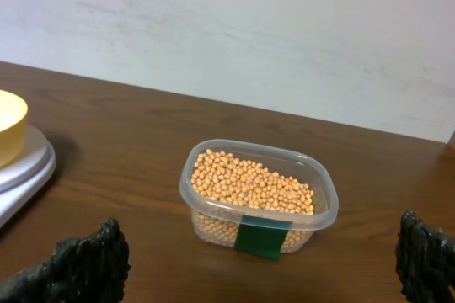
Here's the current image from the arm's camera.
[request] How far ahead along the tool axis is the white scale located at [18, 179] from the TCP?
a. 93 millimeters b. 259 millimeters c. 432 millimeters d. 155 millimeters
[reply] d
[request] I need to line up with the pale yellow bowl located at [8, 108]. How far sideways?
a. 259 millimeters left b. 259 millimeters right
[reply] a
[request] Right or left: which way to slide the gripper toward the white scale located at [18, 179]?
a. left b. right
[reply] a
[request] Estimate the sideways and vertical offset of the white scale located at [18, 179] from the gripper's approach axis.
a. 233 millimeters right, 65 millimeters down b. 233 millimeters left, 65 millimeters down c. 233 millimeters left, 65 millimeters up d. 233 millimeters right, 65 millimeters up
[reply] b
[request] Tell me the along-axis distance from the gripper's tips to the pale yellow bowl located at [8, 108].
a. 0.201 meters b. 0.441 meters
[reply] a
